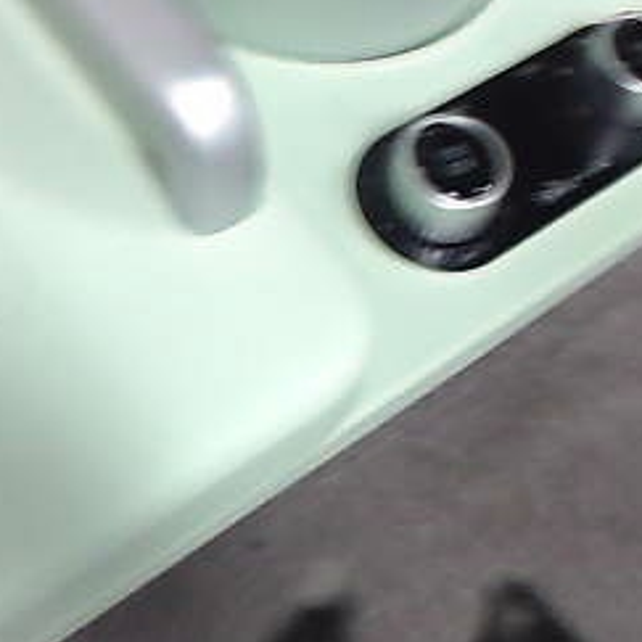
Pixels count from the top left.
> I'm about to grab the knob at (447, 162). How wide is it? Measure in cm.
3.6 cm
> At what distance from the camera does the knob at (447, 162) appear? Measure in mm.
341 mm
